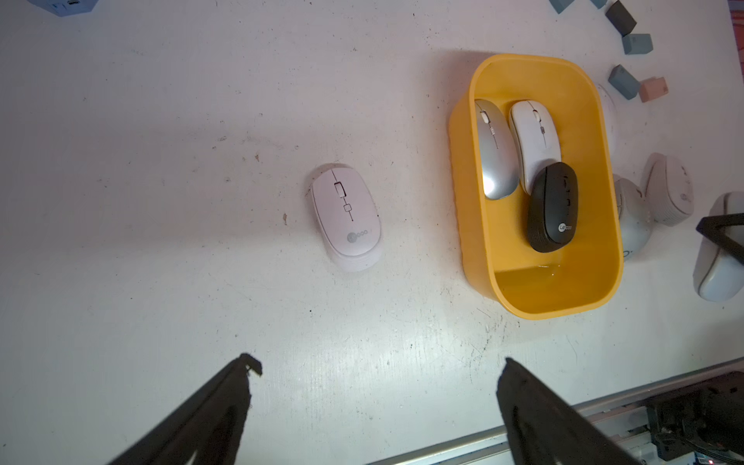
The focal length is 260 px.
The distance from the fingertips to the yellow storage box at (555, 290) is 28.9 cm.
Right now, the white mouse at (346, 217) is 16.4 cm from the gripper tips.
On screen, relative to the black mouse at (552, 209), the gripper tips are lower.
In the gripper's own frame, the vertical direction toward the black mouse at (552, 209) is down.
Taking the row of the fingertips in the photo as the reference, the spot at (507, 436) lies below it.
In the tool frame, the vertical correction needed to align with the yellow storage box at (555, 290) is 10.3 cm down.
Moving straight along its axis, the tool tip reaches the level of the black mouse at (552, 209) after 20.3 cm.
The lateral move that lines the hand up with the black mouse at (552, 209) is 20.0 cm right.
